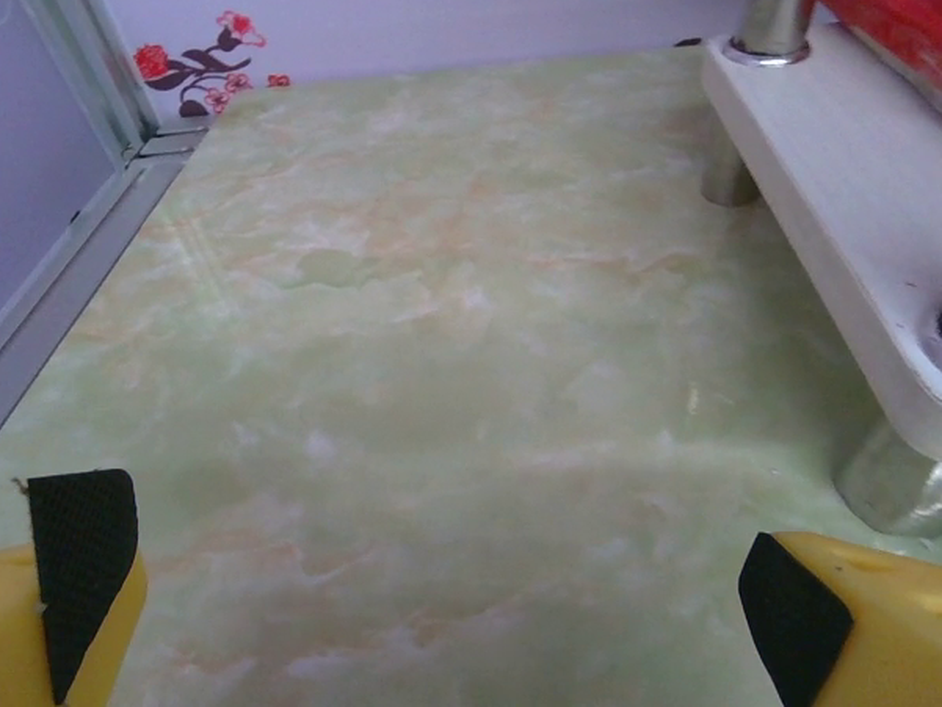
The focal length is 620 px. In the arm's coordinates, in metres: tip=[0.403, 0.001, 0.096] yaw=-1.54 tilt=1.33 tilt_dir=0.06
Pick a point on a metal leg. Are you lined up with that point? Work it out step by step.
Metal leg: pixel (887, 483)
Spot straight below the gripper: (487, 694)
Error right in the picture ≈ 0.107 m
Error up in the picture ≈ 0.041 m
Picture right, in the arm's axes = (cos(yaw), sin(yaw)) = (cos(-1.54), sin(-1.54)) = (0.031, -1.000)
Picture up, in the arm's axes = (-sin(yaw), cos(yaw)) = (1.000, 0.031)
Move = error right · picture right + error up · picture up = 0.107 · (0.031, -1.000) + 0.041 · (1.000, 0.031) = (0.044, -0.106) m
Target = tip + move = (0.403, 0.001) + (0.044, -0.106) = (0.447, -0.105) m
Distance to move = √(0.044² + (-0.106)²) = 0.115 m
Lined up (within 0.02 m)? 0.115 ≥ 0.02, so no
